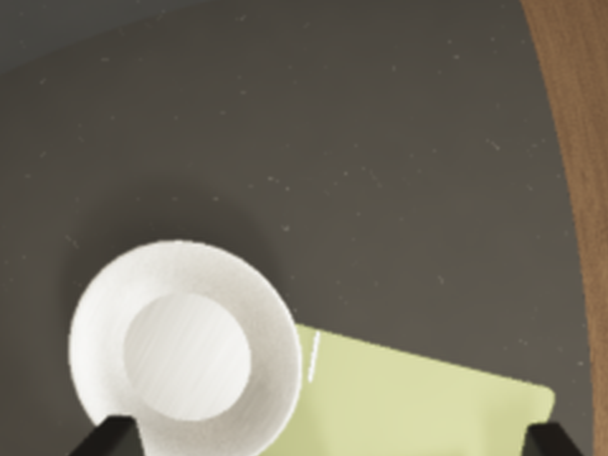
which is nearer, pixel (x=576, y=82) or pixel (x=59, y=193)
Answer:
Looks like pixel (x=59, y=193).
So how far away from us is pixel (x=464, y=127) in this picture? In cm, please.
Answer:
I'd estimate 35.9 centimeters.
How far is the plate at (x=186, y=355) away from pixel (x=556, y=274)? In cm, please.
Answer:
Close to 31.3 centimeters.
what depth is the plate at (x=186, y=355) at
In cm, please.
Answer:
About 34.7 centimeters.
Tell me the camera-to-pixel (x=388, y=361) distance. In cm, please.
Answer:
Looks like 35.6 centimeters.
